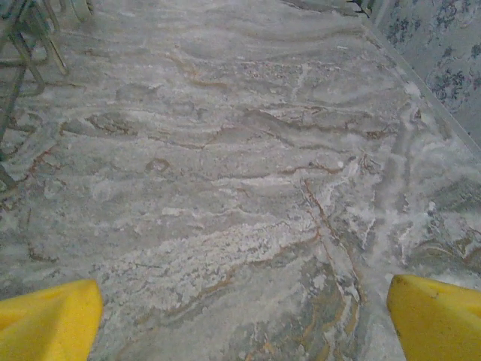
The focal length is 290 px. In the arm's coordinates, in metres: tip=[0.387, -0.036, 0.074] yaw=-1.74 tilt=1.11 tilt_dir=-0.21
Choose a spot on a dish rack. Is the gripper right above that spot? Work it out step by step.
Dish rack: at (34, 29)
Going straight down, the gripper lands at: (236, 329)
Gap right in the picture ≈ -0.178 m
Gap up in the picture ≈ 0.235 m
Picture right, in the arm's axes = (cos(yaw), sin(yaw)) = (cos(-1.74), sin(-1.74)) = (-0.168, -0.986)
Picture up, in the arm's axes = (-sin(yaw), cos(yaw)) = (0.986, -0.168)
Move = gap right × picture right + gap up × picture up = -0.178 × (-0.168, -0.986) + 0.235 × (0.986, -0.168) = (0.262, 0.136) m
Target = tip + move = (0.387, -0.036) + (0.262, 0.136) = (0.649, 0.100) m
Length of the move = √(0.262² + 0.136²) = 0.295 m
Lined up (within 0.02 m)? 0.295 ≥ 0.02, so no
